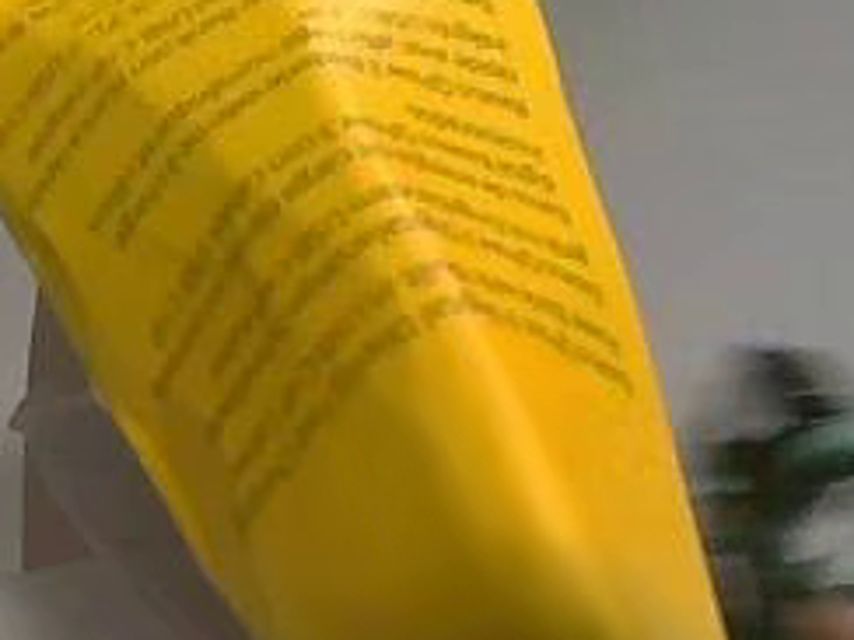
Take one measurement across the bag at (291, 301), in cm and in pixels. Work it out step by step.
True size ≈ 3.1 cm
Edges: (103, 396), (582, 157)
Size in pixels = √((582 − 103)² + (396 − 157)²) = 535 px
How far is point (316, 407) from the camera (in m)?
0.068
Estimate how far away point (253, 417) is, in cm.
7.0
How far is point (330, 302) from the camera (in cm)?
7.0
